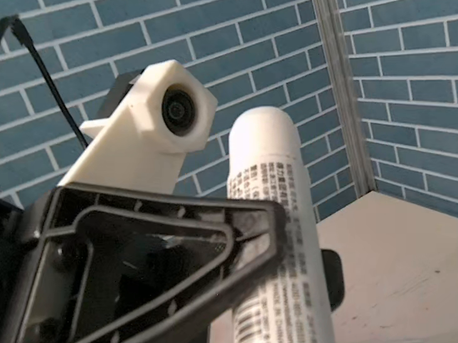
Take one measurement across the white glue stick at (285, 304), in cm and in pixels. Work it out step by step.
Real size ≈ 2.2 cm
Edge pixels: (237, 306), (328, 303)
Apparent size = √((328 − 237)² + (306 − 303)²) = 91 px
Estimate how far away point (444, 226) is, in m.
0.685
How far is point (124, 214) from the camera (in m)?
0.125
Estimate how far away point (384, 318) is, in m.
0.539
